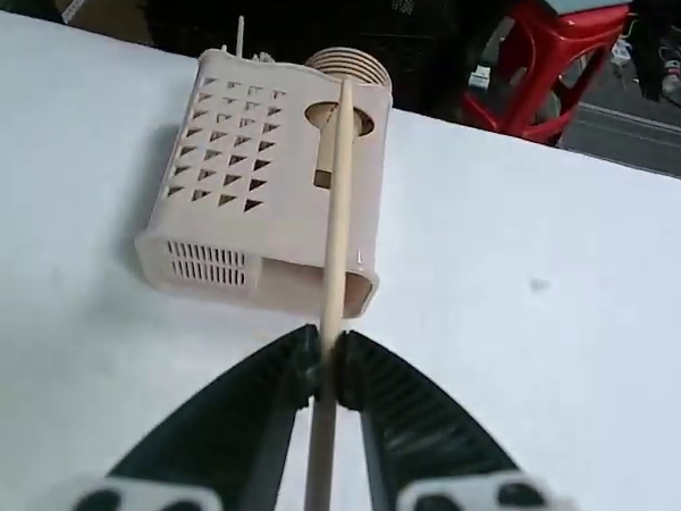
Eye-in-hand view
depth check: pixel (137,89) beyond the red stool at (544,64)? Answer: no
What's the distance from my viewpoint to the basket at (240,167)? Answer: approximately 32.0 cm
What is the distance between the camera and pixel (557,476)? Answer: approximately 32.9 cm
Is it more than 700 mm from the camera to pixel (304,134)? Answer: no
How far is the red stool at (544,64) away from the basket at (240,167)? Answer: approximately 115.6 cm
